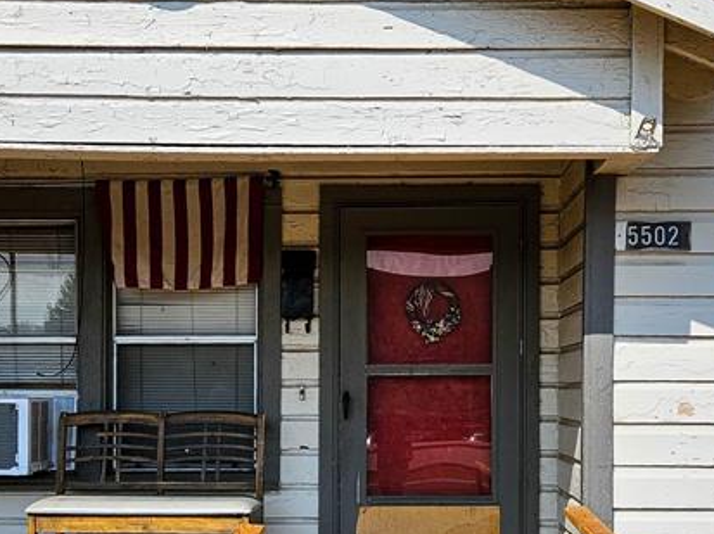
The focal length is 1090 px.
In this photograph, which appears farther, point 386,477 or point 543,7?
point 386,477

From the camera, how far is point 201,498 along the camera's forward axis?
5601 millimetres

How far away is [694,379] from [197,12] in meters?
2.63

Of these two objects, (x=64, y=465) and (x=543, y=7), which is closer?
(x=543, y=7)

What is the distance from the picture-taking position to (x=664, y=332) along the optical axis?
16.0ft

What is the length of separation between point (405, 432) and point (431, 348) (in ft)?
1.57

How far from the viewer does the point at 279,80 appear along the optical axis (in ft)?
14.1

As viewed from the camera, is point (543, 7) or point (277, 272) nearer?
point (543, 7)

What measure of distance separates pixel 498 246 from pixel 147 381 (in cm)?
207

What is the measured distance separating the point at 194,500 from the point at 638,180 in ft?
8.74

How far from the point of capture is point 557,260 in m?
5.83

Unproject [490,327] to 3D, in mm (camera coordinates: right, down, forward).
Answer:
(721, 335, 5896)

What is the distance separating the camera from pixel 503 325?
5.85 m

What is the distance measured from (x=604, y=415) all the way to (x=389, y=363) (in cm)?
145

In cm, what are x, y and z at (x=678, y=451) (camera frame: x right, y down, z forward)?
(144, 83, 481)

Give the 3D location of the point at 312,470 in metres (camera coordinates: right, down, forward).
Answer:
(-0.24, 1.10, 5.82)

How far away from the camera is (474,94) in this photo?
430 cm

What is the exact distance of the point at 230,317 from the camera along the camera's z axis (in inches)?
239

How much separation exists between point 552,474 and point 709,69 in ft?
7.19

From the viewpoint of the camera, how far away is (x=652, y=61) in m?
4.32

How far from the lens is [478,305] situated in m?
5.92
